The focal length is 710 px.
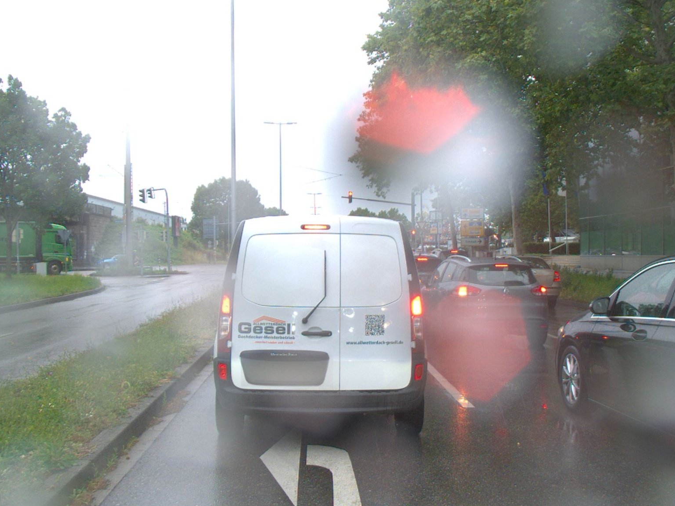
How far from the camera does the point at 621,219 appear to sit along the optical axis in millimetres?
43052

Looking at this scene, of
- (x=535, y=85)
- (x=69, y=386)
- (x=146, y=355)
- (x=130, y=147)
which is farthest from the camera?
(x=130, y=147)

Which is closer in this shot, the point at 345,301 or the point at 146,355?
the point at 345,301

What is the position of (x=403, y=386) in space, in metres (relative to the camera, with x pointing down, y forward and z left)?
(0.98, 5.48, -0.51)

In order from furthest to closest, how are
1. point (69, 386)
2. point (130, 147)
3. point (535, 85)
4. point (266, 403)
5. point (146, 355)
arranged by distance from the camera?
point (130, 147), point (535, 85), point (146, 355), point (69, 386), point (266, 403)

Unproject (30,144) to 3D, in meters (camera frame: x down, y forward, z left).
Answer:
(-4.37, 29.91, 13.01)

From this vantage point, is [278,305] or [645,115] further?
[645,115]

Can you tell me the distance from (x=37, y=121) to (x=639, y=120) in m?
25.1

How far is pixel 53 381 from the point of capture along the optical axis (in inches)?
275

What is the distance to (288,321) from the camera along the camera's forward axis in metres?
5.48

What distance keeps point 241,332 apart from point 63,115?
29296 mm

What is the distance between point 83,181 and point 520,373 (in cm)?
2665

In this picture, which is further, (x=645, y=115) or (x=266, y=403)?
(x=645, y=115)

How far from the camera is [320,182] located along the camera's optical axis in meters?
5.51

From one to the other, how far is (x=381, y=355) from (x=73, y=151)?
2956 cm

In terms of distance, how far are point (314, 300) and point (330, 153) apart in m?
1.09

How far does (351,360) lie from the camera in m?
5.43

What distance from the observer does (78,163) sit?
3331cm

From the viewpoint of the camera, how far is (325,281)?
5.47 m

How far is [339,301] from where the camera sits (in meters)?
5.49

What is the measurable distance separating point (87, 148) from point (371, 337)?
30886 mm

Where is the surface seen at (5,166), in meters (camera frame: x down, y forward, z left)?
(-3.74, 32.06, 15.10)

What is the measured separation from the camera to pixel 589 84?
20.4 meters
